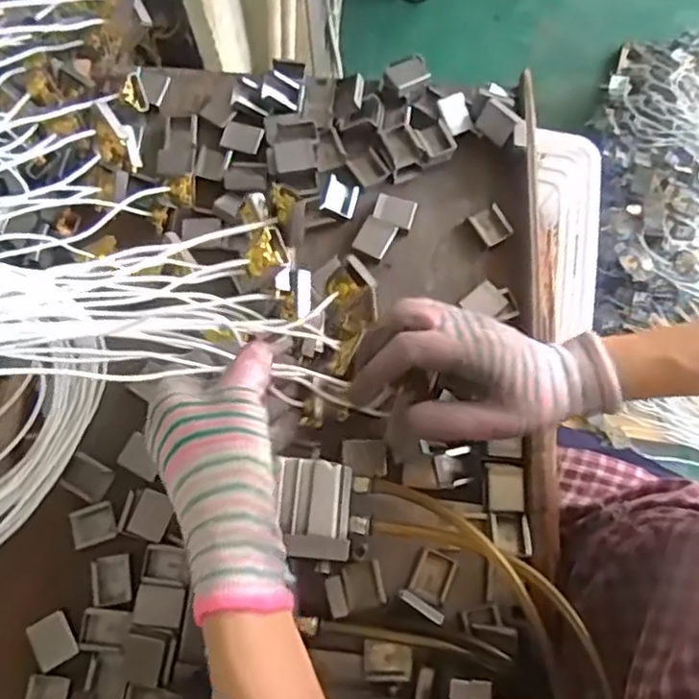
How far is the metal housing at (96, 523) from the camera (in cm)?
46.3
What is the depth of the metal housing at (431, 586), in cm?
44.2
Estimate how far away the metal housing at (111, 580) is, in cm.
45.4
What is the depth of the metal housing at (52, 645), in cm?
44.1
